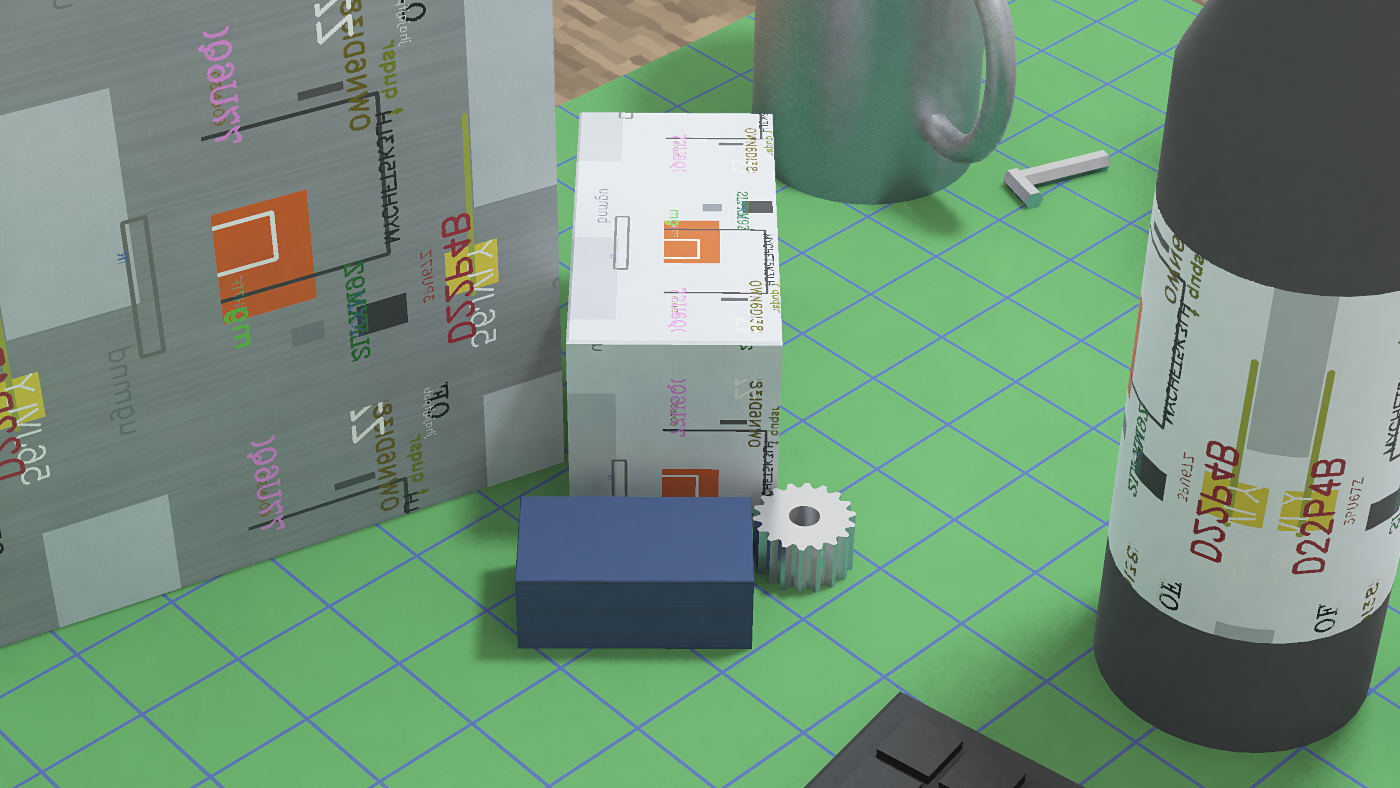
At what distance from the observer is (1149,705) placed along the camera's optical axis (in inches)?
28.56

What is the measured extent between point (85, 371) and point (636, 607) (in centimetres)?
16.0

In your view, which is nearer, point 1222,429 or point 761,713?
point 1222,429

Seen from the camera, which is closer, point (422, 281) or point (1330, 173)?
point (1330, 173)

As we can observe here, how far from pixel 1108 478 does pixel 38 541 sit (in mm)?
310

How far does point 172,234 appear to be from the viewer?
0.697 meters

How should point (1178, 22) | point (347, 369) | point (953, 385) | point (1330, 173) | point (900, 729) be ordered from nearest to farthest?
1. point (1330, 173)
2. point (900, 729)
3. point (347, 369)
4. point (953, 385)
5. point (1178, 22)

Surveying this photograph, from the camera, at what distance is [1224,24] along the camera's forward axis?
61.9 cm

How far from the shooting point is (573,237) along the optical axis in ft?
2.586

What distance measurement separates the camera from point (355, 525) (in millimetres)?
784

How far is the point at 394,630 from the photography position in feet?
2.474

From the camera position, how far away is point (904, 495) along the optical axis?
802mm

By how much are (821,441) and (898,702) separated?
0.417 feet

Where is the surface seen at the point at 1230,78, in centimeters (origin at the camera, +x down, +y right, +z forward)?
(-7.1, 12.0, 61.5)

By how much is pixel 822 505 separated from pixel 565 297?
14.5 cm

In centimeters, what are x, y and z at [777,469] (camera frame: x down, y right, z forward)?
(2.2, 2.2, 77.7)

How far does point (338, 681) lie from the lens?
0.738 metres

